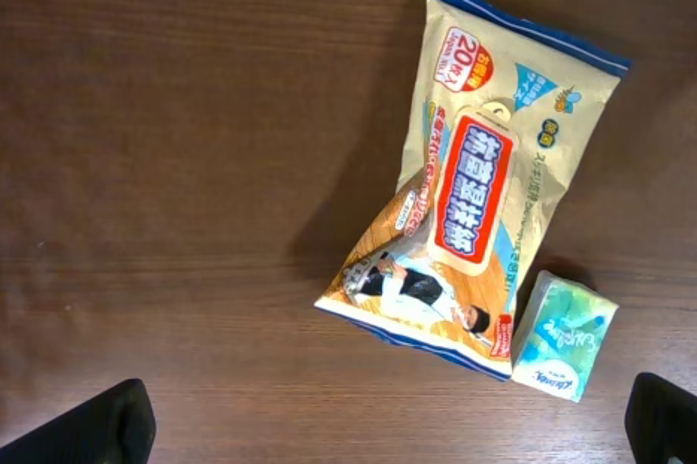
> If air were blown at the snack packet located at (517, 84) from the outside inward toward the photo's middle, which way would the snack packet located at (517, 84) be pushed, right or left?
Left.
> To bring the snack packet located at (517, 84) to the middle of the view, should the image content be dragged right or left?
Left.
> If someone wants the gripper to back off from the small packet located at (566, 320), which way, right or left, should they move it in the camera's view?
Left.
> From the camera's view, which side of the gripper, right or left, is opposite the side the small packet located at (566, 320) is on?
Left.
